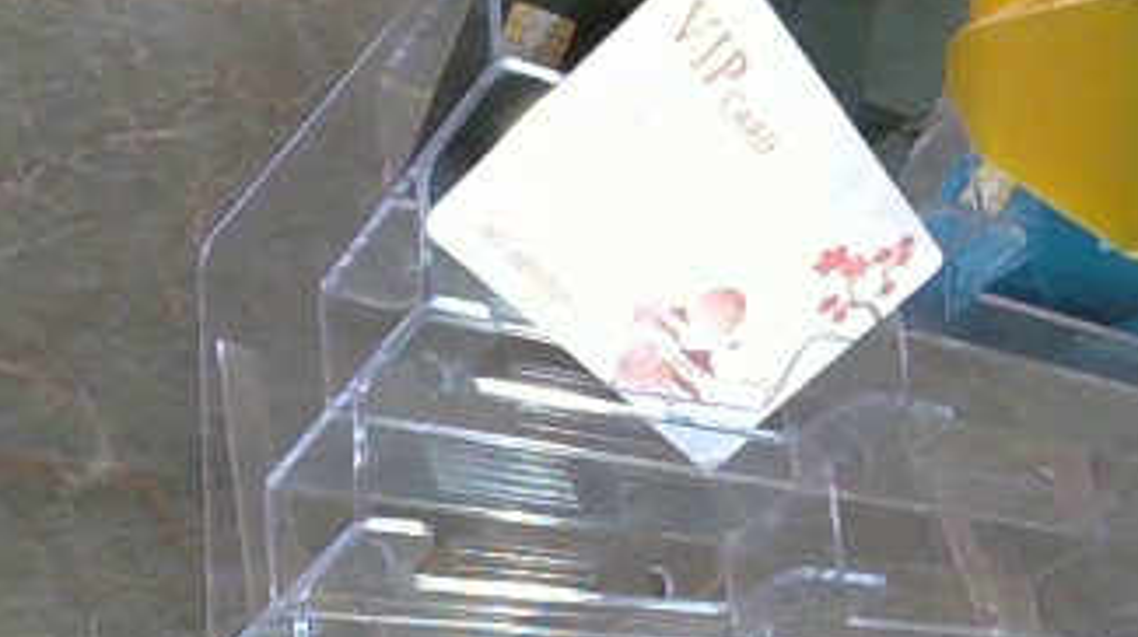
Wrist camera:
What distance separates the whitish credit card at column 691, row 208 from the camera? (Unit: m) 0.20 metres
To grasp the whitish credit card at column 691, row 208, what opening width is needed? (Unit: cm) 5 centimetres
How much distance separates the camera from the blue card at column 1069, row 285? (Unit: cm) 26 centimetres
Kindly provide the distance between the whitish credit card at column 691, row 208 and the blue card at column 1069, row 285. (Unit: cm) 10 centimetres
